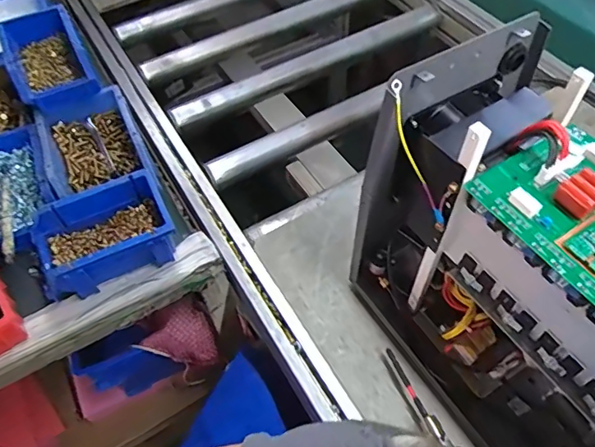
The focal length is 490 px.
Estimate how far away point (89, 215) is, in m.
0.564
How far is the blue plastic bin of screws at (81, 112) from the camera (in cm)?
67.2
